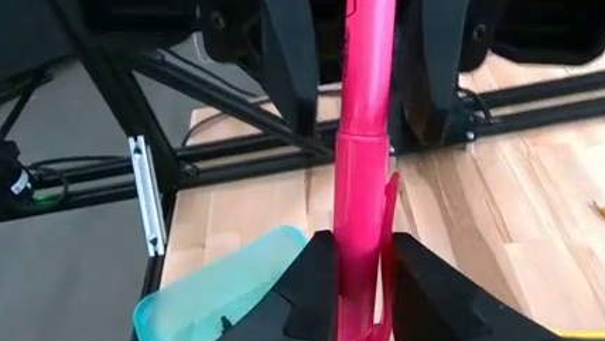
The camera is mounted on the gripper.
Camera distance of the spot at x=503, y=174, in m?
I'd say 0.573 m.
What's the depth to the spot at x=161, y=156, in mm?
It's about 629 mm away.
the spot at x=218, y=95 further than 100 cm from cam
nope
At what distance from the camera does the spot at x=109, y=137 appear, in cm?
234.6 cm or so.
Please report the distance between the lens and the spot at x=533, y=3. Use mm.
It's roughly 133 mm from the lens.
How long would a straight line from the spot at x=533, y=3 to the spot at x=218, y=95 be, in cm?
Looks like 46.8 cm.
